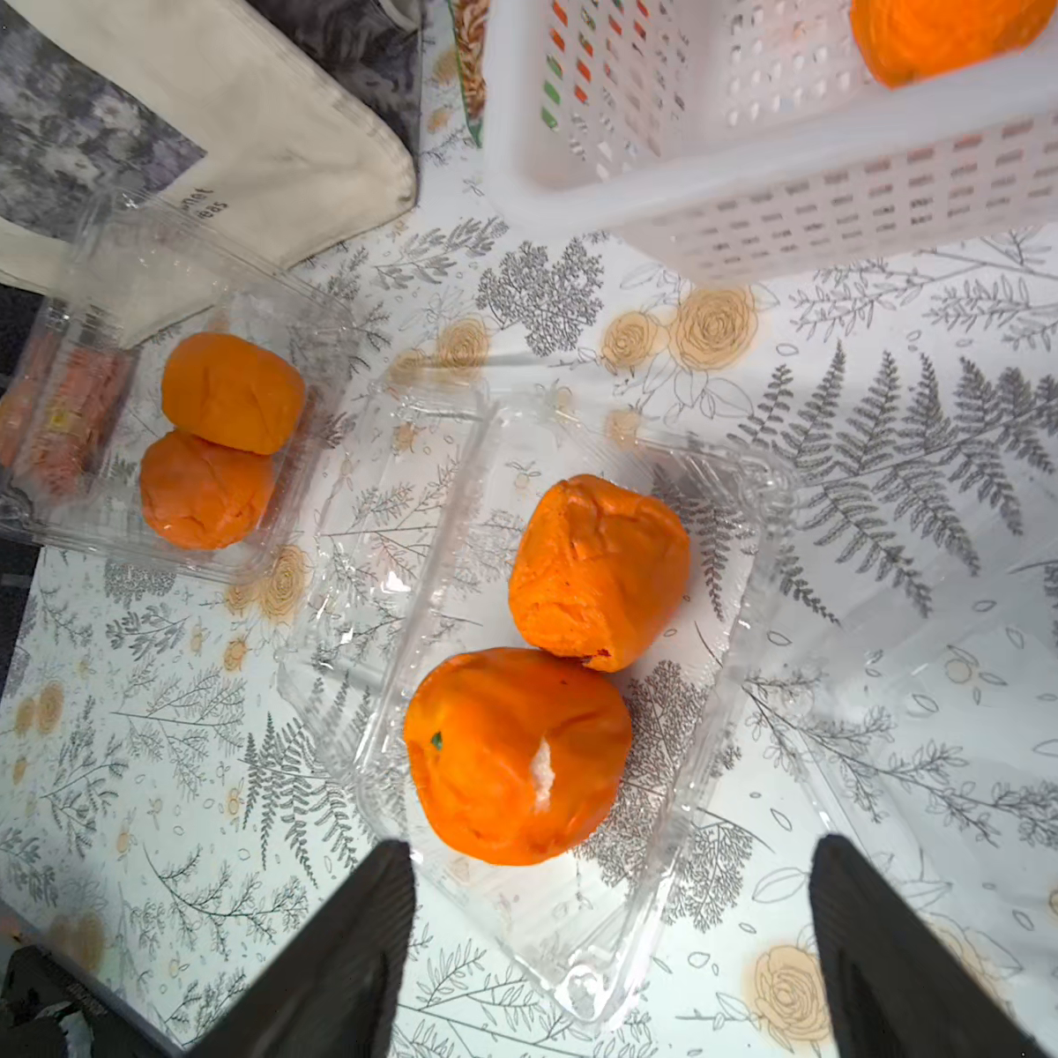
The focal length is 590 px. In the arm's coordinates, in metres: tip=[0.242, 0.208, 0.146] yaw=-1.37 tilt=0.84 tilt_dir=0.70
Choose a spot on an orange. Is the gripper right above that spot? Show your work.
Orange: at (517, 725)
Spot straight below the gripper: (786, 775)
Gap right in the picture ≈ -0.073 m
Gap up in the picture ≈ 0.016 m
Picture right, in the arm's axes = (cos(yaw), sin(yaw)) = (cos(-1.37), sin(-1.37)) = (0.199, -0.980)
Picture up, in the arm's axes = (-sin(yaw), cos(yaw)) = (0.980, 0.199)
Move = gap right · picture right + gap up · picture up = -0.073 · (0.199, -0.980) + 0.016 · (0.980, 0.199) = (0.001, 0.075) m
New position = tip + move = (0.242, 0.208) + (0.001, 0.075) = (0.243, 0.283) m
Length of the move = √(0.001² + 0.075²) = 0.075 m
Lined up (within 0.02 m)? 0.075 ≥ 0.02, so no
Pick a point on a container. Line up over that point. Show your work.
Container: at (451, 460)
Spot straight below the gripper: (786, 775)
Gap right in the picture ≈ -0.166 m
Gap up in the picture ≈ 0.139 m
Picture right, in the arm's axes = (cos(yaw), sin(yaw)) = (cos(-1.37), sin(-1.37)) = (0.199, -0.980)
Picture up, in the arm's axes = (-sin(yaw), cos(yaw)) = (0.980, 0.199)
Move = gap right · picture right + gap up · picture up = -0.166 · (0.199, -0.980) + 0.139 · (0.980, 0.199) = (0.103, 0.190) m
New position = tip + move = (0.242, 0.208) + (0.103, 0.190) = (0.345, 0.398) m
Length of the move = √(0.103² + 0.190²) = 0.216 m
Lined up to begin with (within 0.02 m)? 0.216 ≥ 0.02, so no
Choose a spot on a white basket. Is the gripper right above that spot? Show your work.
White basket: at (698, 126)
Spot straight below the gripper: (786, 775)
Gap right in the picture ≈ -0.019 m
Gap up in the picture ≈ 0.265 m
Picture right, in the arm's axes = (cos(yaw), sin(yaw)) = (cos(-1.37), sin(-1.37)) = (0.199, -0.980)
Picture up, in the arm's axes = (-sin(yaw), cos(yaw)) = (0.980, 0.199)
Move = gap right · picture right + gap up · picture up = -0.019 · (0.199, -0.980) + 0.265 · (0.980, 0.199) = (0.256, 0.071) m
New position = tip + move = (0.242, 0.208) + (0.256, 0.071) = (0.498, 0.279) m
Length of the move = √(0.256² + 0.071²) = 0.266 m
Lined up (within 0.02 m)? 0.266 ≥ 0.02, so no
